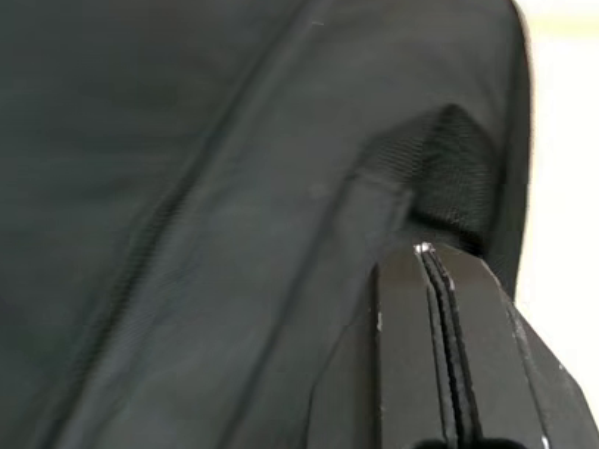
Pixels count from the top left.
- Pixel (168, 402) — depth in mm? Just the number.
= 147
- Estimate how far from the lens pixel (342, 359) is. Give it in mm. Just the number.
= 71
- Looking at this photo, what's the depth of pixel (249, 36) in mm? Just the number.
= 240
- distance from pixel (168, 402) to pixel (321, 21) in mm? Just the number.
= 163
- Estimate the distance between the camera and pixel (253, 408). Give it in mm. Just the number.
= 146
- Which of these two is further from the camera: pixel (284, 324), pixel (321, 21)?
= pixel (321, 21)
- Depth reading at pixel (468, 412) in mm? Just the number.
= 59
